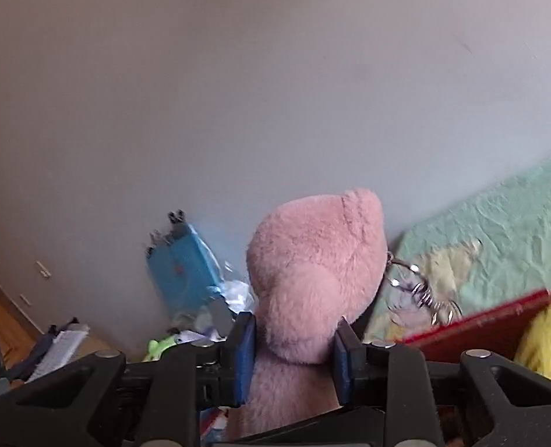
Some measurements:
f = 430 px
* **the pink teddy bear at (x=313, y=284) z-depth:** 14 cm
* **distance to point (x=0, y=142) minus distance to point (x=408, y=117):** 59 cm
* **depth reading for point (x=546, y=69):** 50 cm
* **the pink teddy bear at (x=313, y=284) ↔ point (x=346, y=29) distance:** 57 cm
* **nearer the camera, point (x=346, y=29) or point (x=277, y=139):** Point (x=346, y=29)
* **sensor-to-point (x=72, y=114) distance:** 99 cm
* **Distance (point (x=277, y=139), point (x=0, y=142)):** 105 cm
